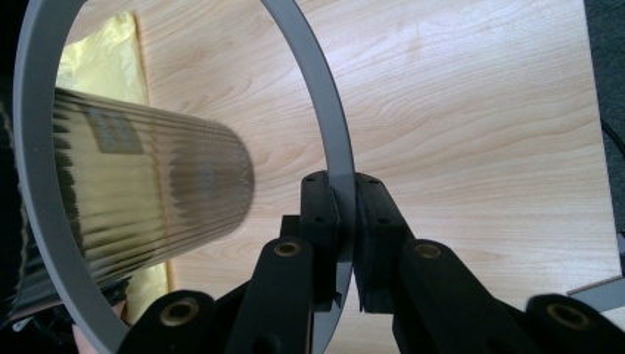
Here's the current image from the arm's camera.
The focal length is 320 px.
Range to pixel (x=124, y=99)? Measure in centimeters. It's about 54.0 cm away.
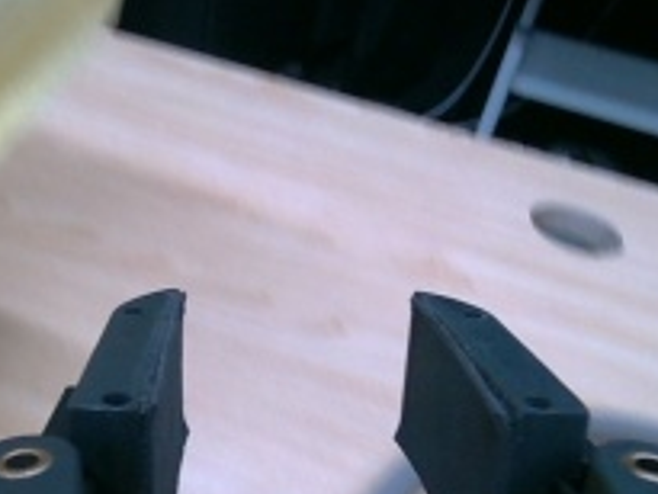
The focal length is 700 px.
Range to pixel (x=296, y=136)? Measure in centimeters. It's about 43.4 cm away.
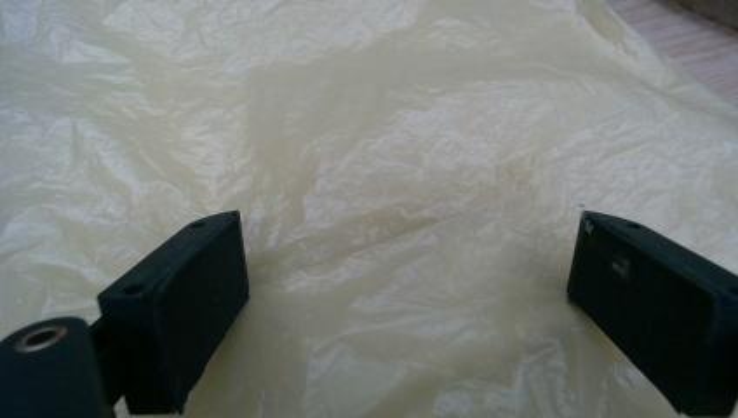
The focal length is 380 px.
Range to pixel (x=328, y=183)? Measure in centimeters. It's about 11.5 cm away.
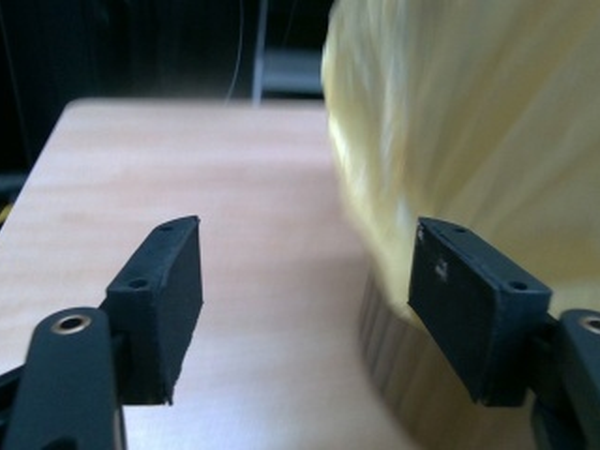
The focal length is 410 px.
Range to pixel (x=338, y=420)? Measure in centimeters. It's about 19.0 cm away.
